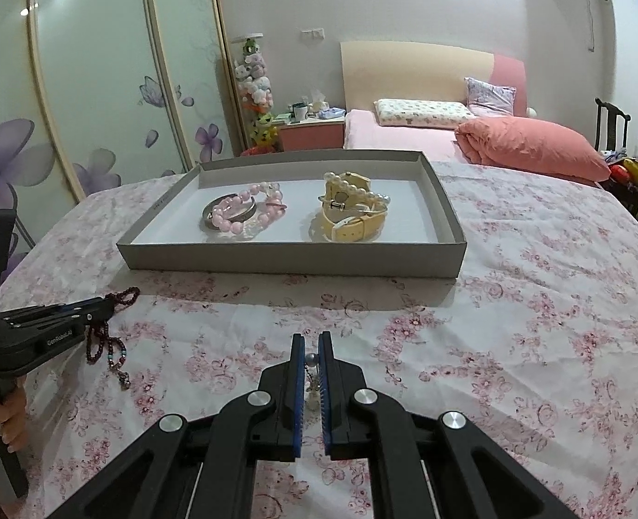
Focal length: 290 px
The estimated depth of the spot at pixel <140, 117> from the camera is 109 cm.
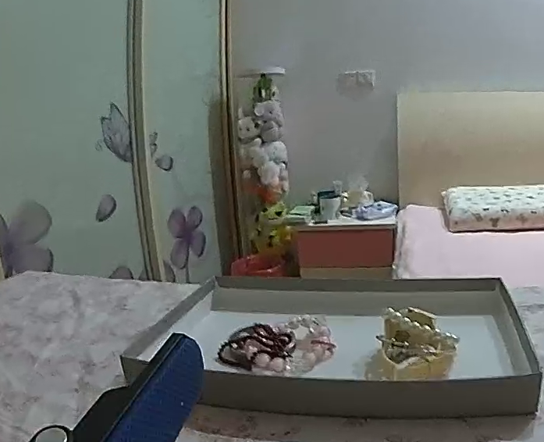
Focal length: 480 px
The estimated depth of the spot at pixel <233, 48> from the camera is 249 cm.
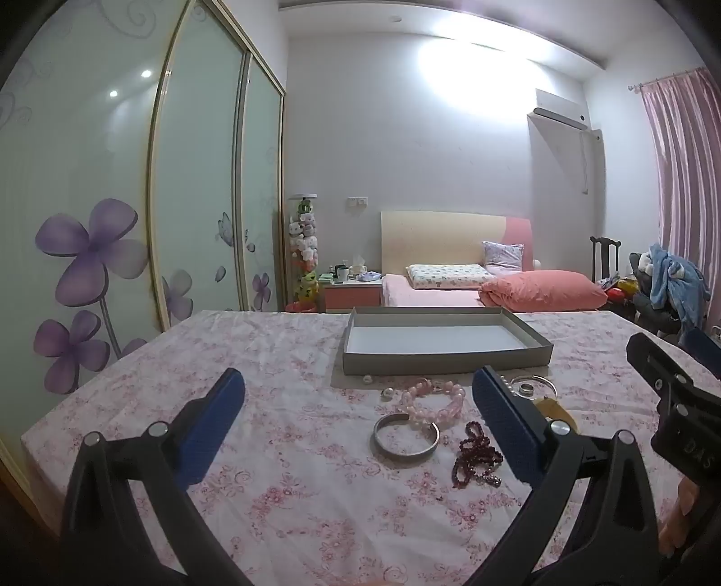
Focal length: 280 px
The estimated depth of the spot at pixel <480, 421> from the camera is 26 cm.
